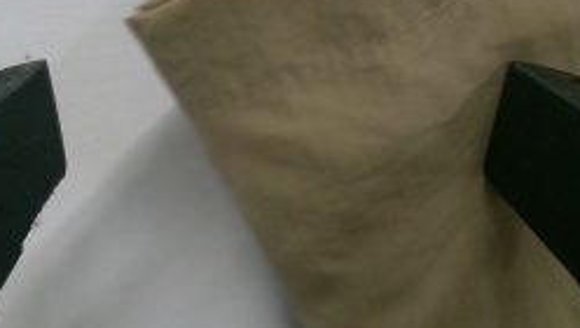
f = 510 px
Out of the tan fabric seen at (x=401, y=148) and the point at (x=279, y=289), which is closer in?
The tan fabric seen at (x=401, y=148) is closer to the camera.

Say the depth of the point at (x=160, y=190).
Around 126 mm.

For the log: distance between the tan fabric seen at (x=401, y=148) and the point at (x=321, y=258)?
Best guess: 25 mm.

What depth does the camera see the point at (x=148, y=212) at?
124 mm from the camera.

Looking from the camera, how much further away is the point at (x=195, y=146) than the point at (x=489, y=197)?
by 27 mm

